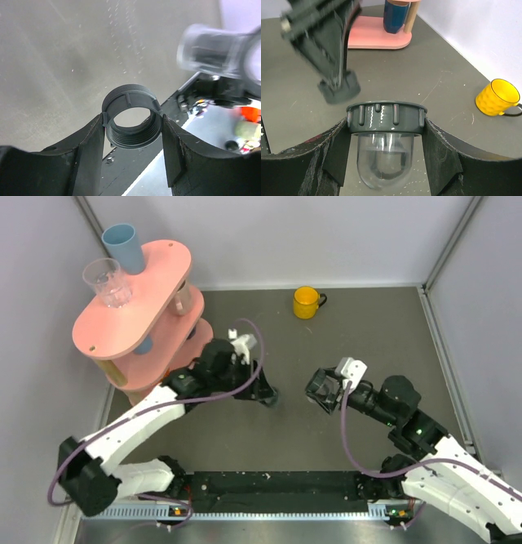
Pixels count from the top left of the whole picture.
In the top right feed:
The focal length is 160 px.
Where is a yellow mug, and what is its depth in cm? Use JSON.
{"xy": [497, 98], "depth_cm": 44.3}
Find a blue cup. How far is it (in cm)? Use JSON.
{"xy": [395, 16], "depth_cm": 54.4}
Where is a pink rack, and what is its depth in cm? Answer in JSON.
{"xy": [379, 36], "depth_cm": 58.4}
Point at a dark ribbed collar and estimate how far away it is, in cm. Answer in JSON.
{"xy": [385, 118], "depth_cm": 10.9}
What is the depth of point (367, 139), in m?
0.12
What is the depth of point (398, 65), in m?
0.56
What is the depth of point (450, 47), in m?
0.69
